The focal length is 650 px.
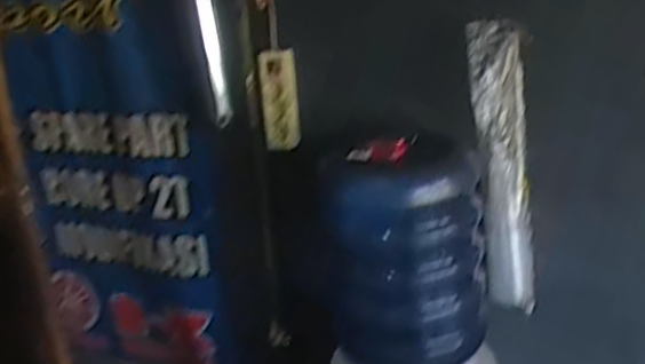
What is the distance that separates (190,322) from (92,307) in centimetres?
33.2

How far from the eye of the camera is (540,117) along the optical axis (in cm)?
106.3

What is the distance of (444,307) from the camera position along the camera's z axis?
102.8cm

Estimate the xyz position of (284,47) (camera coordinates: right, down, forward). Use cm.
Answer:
(-7.0, -24.7, 119.6)

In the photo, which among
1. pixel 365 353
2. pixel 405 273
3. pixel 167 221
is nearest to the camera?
pixel 405 273

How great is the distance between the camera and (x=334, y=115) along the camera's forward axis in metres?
1.246

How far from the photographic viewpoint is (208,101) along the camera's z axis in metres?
1.231

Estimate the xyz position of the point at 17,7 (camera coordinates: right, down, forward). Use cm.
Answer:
(-65.2, -37.3, 139.1)

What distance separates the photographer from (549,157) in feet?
3.539

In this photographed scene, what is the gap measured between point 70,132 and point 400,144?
779 millimetres

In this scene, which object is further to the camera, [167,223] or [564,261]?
[167,223]

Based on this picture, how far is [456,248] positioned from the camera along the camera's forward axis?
100.1 cm

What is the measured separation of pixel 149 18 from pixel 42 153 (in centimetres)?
43.2

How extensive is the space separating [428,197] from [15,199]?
893 mm

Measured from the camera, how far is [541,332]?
1.187 meters

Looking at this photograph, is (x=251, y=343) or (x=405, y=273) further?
(x=251, y=343)

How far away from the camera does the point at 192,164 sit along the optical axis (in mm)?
1368

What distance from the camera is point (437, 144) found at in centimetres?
116.0

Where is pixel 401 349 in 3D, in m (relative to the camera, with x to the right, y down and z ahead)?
(0.129, 0.272, 1.056)

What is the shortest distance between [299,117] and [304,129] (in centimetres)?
2.8

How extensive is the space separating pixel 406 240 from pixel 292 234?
0.400 metres

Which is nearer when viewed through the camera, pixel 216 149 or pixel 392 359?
pixel 392 359

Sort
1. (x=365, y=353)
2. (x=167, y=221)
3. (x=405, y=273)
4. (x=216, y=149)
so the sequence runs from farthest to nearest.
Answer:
(x=167, y=221), (x=216, y=149), (x=365, y=353), (x=405, y=273)
